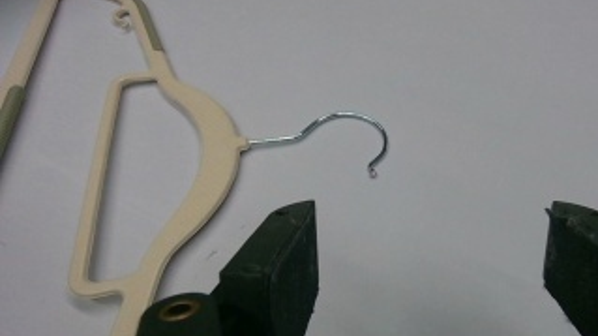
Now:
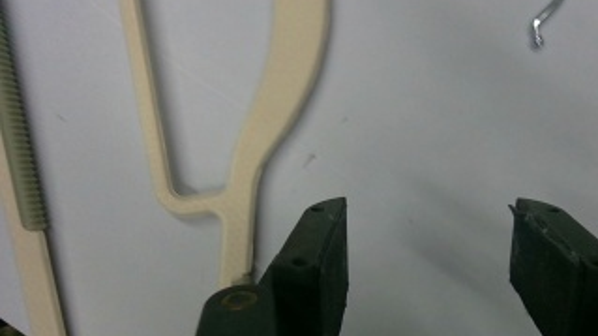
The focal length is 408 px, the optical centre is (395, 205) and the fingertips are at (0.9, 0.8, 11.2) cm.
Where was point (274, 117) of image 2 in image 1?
[188, 225]
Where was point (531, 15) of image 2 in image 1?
[368, 162]
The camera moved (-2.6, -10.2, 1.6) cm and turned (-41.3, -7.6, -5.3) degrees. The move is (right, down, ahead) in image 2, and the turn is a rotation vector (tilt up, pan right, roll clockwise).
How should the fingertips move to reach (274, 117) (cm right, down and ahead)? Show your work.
Same point in image 1: (188, 225)
Lens distortion: small
With the camera's turn undone = (188, 225) rotated by (41.3, 7.6, 5.3) degrees = (221, -133)
Parallax in y = -133 − 117 = -250 px
Pixels from centre = -133 − 205 = -338 px
Depth = (focal length × move down − pixels from centre × move ahead) / parallax = (408 × (-10.2) − (-338) × 1.6) / (-250) = (-4161.6 − (-540.8)) / (-250) = -3620.8 / (-250) = 14.5 cm
Right of the camera = (x − centre x) × depth / focal length = (274 − 395) × 14.5 / 408 = -4.3 cm
Down from the camera = (y − centre y) × depth / focal length = (117 − 205) × 14.5 / 408 = -3.1 cm
Offset = (right, down, depth) − fingertips = (-4.3, -3.1, 14.5) − (0.9, 0.8, 11.2) = (-5.2, -3.9, 3.3) cm
Between the fingers? no
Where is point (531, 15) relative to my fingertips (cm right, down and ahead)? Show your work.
Same point in image 1: (368, 162)
Lens distortion: small
With the camera's turn undone = (368, 162) rotated by (41.3, 7.6, 5.3) degrees = (450, -239)
Parallax in y = -239 − 15 = -254 px
Pixels from centre = -239 − 205 = -444 px
Depth = (focal length × move down − pixels from centre × move ahead) / parallax = (408 × (-10.2) − (-444) × 1.6) / (-254) = (-4161.6 − (-710.4)) / (-254) = -3451.2 / (-254) = 13.6 cm
Right of the camera = (x − centre x) × depth / focal length = (531 − 395) × 13.6 / 408 = 4.5 cm
Down from the camera = (y − centre y) × depth / focal length = (15 − 205) × 13.6 / 408 = -6.3 cm
Offset = (right, down, depth) − fingertips = (4.5, -6.3, 13.6) − (0.9, 0.8, 11.2) = (3.6, -7.1, 2.4) cm
Between the fingers? no
